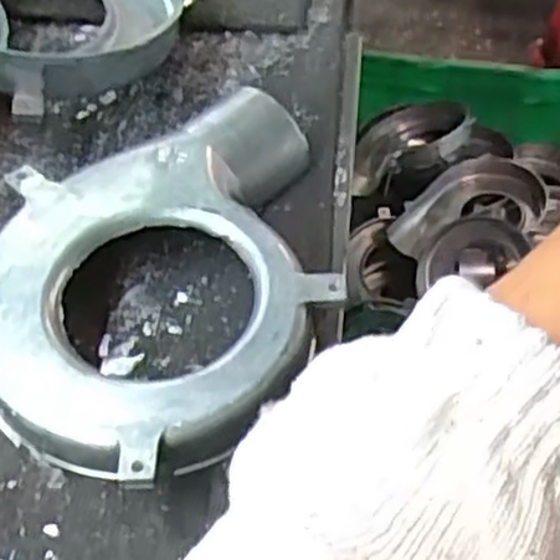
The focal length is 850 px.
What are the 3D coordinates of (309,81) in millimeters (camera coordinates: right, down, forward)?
(17, -108, 475)

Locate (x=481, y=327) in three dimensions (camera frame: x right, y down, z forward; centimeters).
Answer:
(5.0, 1.2, 20.9)

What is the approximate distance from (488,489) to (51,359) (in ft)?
0.670

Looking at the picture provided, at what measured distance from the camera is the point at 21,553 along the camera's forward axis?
0.321m

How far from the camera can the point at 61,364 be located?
1.110ft

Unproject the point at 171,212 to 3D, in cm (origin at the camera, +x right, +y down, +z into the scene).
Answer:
(-4.8, -2.9, 38.4)

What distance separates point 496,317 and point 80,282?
0.785ft

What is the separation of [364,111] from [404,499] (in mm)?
1047

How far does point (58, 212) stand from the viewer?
1.250 ft

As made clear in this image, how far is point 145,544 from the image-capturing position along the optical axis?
322 millimetres

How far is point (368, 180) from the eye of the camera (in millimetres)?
1120

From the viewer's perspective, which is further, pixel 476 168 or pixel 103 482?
pixel 476 168

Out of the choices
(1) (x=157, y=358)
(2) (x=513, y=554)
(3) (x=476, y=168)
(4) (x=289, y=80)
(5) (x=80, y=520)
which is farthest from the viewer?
(3) (x=476, y=168)

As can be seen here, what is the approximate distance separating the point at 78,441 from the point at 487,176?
2.908 feet

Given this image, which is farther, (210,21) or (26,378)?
(210,21)

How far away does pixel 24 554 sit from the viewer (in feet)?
1.054

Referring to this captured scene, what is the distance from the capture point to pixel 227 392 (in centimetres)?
32.6

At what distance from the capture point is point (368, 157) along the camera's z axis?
117.0cm

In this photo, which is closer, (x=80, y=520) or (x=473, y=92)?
(x=80, y=520)

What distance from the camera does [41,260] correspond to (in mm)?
366

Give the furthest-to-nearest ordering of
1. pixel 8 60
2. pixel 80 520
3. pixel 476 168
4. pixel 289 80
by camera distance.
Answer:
pixel 476 168
pixel 289 80
pixel 8 60
pixel 80 520

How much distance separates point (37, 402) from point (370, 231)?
83.0cm

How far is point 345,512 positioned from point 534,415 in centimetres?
5.1
